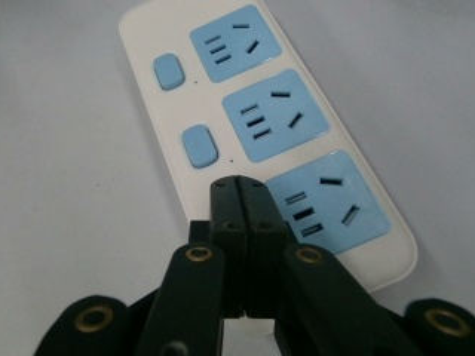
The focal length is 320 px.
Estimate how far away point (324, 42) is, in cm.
17.2
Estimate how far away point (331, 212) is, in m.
0.115
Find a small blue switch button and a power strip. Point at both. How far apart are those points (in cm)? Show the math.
Small blue switch button: pixel (202, 152), depth ≈ 13.1 cm
Power strip: pixel (245, 120), depth ≈ 13.3 cm
Gap in the image plane ≈ 2.2 cm
Depth gap = 13.3 - 13.1 = 0.2 cm
Distance = sqrt(gap in the image plane^2 + depth gap^2) = sqrt(2.2^2 + 0.2^2) = 2.2 cm
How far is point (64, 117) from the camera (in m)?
0.190
